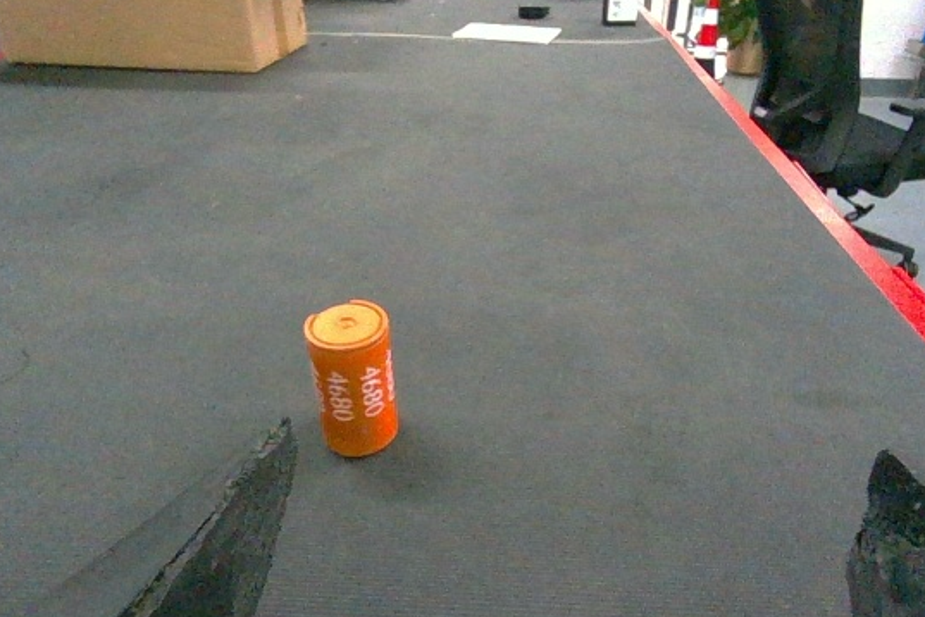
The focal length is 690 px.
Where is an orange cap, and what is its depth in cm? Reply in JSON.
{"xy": [353, 378], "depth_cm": 36.8}
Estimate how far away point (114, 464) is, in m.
0.40
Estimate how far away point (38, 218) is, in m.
0.68
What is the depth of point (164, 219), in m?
0.68
